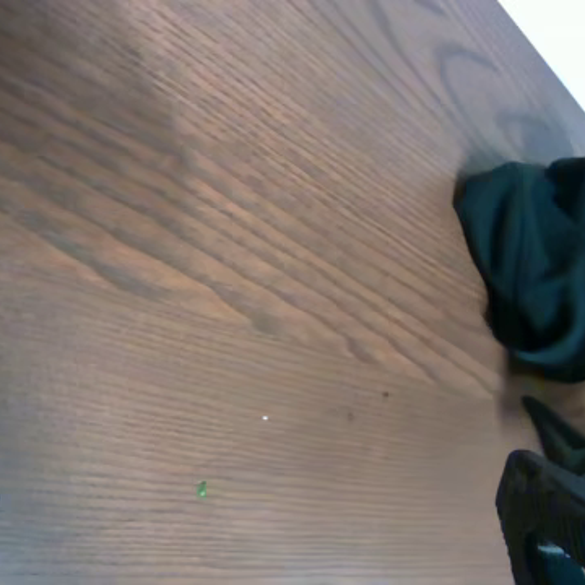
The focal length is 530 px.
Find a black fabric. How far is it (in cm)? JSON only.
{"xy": [537, 212], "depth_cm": 44.3}
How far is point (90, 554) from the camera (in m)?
0.230
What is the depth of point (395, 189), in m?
0.372
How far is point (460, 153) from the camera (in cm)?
42.8
